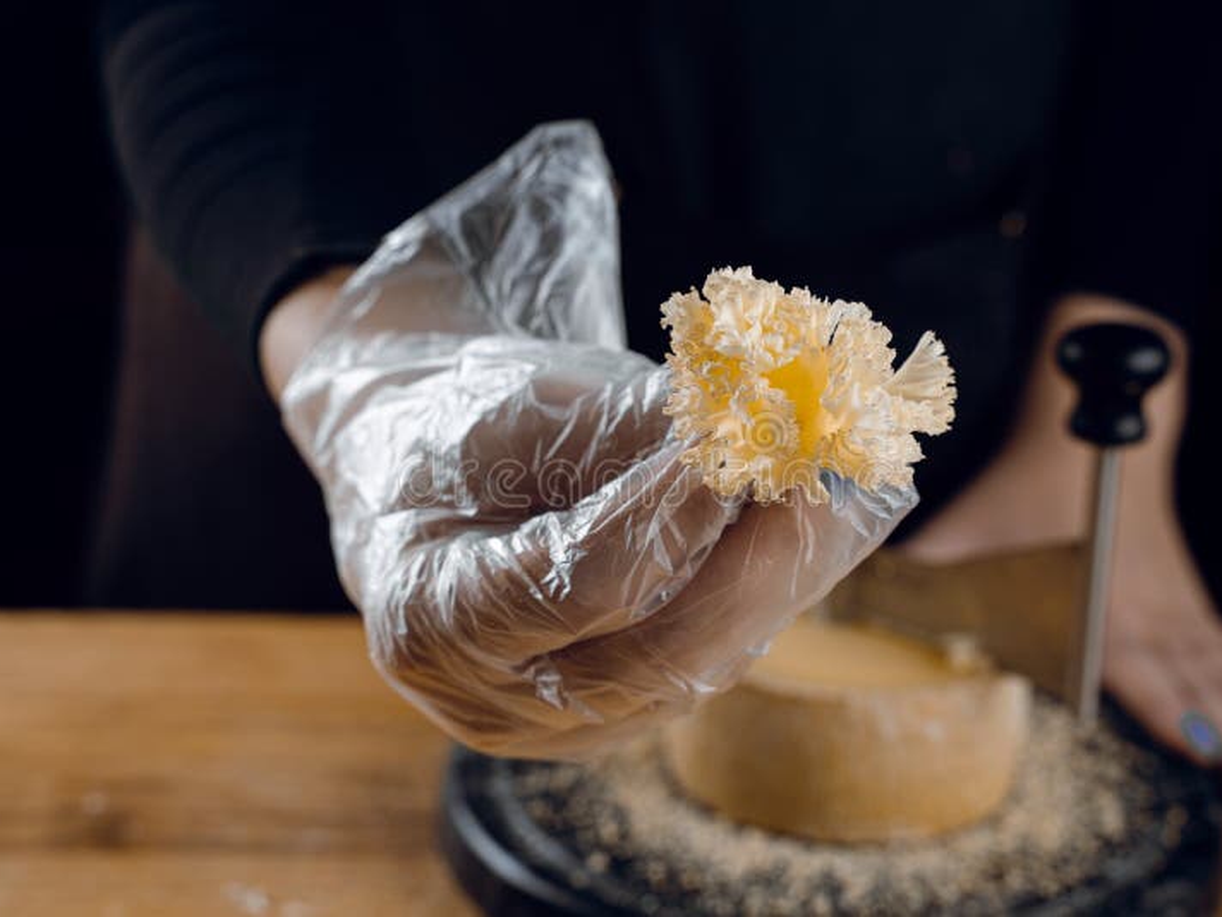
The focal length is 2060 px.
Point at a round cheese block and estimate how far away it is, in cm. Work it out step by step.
Position in the image: (853, 735)
Edges: (665, 746), (1025, 728)
Apparent size = √((1025 − 665)² + (746 − 728)²) = 360 px
Actual size ≈ 11.4 cm
Depth = focal length × actual size / apparent size = 2060 × 11.4 / 360 = 65.2 cm
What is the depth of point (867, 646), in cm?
69.5
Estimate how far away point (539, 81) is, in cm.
65.8
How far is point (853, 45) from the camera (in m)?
0.818
